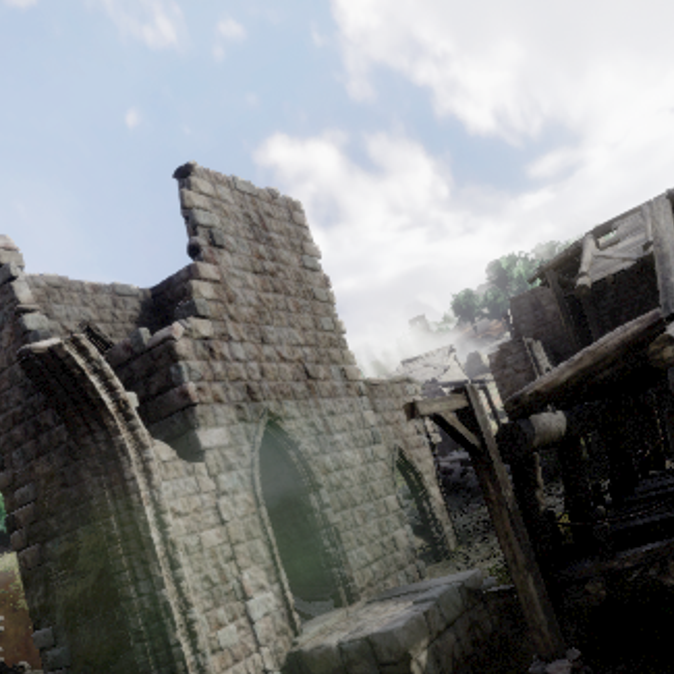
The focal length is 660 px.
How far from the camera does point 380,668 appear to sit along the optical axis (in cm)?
972

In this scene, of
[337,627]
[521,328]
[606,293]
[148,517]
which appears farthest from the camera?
[521,328]

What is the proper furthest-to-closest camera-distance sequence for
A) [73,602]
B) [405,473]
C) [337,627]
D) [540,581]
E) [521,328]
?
1. [521,328]
2. [405,473]
3. [73,602]
4. [337,627]
5. [540,581]

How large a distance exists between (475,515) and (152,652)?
50.9 feet

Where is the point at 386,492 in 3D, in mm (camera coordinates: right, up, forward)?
(1192, -3727, 15427)

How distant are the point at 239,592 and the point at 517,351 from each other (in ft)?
111

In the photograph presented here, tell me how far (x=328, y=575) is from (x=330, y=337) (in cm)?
575

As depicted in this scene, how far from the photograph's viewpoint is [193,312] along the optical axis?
1244 centimetres

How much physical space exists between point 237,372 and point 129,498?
147 inches

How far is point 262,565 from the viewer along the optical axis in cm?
1118

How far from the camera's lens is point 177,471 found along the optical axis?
417 inches

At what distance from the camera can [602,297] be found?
23834 millimetres

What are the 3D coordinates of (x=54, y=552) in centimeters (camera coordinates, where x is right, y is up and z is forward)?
(-567, -439, 1323)

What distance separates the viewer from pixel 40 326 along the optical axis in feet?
46.3

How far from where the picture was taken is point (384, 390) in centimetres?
1985

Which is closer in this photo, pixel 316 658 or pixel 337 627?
pixel 316 658

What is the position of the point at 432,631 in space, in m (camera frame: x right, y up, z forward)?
(1.54, -4.77, 10.30)

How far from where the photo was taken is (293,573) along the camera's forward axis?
16.9 metres

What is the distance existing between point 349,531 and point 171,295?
372 inches

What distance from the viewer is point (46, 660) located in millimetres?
13272

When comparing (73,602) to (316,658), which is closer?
(316,658)

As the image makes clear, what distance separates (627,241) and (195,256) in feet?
59.9

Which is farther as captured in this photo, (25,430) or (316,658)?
(25,430)
